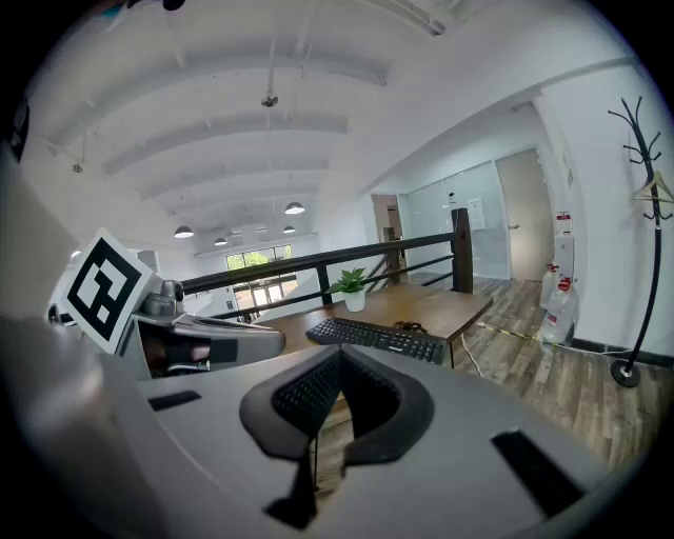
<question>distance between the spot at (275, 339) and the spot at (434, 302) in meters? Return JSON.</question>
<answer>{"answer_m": 0.693}</answer>
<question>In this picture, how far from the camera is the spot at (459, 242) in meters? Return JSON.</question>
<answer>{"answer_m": 1.473}</answer>
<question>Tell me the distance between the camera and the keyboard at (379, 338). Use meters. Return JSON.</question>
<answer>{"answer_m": 0.432}</answer>
